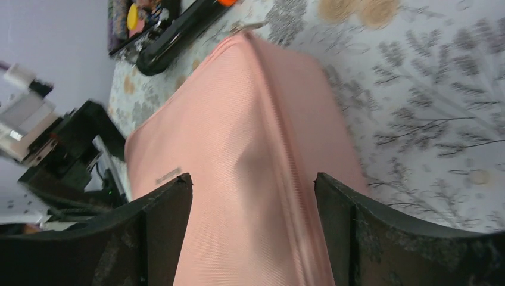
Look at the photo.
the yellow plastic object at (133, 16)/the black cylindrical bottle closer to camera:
the black cylindrical bottle
